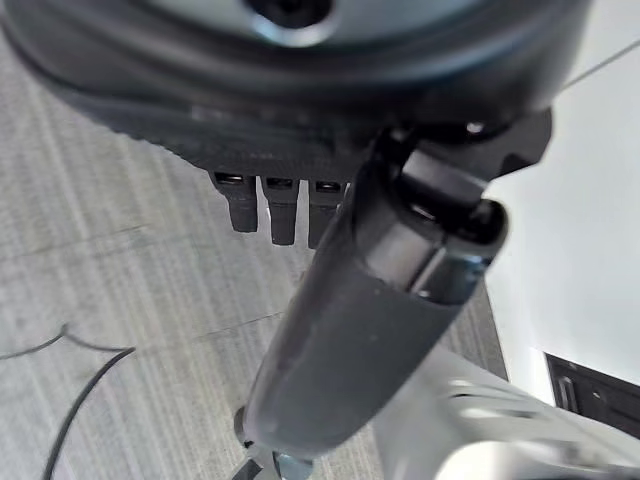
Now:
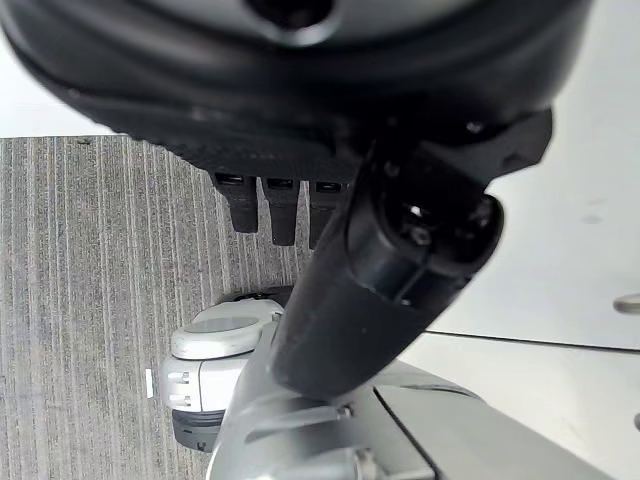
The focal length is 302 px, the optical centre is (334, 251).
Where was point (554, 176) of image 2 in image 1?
out of view
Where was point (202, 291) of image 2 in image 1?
hidden
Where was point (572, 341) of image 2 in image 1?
out of view
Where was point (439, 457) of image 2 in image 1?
out of view
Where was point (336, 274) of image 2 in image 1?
on the gripper
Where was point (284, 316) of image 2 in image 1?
on the gripper
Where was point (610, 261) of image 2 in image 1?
out of view
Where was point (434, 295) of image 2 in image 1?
on the gripper
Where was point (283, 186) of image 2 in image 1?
on the gripper
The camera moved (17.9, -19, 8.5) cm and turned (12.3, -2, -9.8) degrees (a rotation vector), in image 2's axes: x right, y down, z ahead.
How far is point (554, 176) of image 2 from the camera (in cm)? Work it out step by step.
Match in image 1: out of view, so can't triangulate
Depth ≈ 19.3 cm
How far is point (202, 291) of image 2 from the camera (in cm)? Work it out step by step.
Match in image 1: hidden, so can't triangulate
Depth ≈ 57.5 cm
